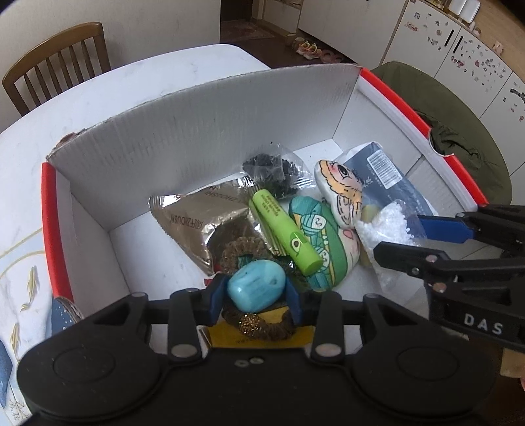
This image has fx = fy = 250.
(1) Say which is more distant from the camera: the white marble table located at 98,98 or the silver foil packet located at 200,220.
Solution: The more distant is the white marble table.
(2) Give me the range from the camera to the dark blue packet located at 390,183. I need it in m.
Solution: I'd say 0.188 meters.
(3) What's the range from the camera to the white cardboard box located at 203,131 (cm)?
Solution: Looks like 17.6 centimeters.
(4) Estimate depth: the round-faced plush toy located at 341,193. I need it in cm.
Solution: The round-faced plush toy located at 341,193 sits about 17.6 centimeters away.
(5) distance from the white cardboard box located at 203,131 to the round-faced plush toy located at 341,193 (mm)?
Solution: About 115 millimeters.
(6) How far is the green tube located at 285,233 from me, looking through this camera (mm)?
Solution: It's 172 millimeters away.
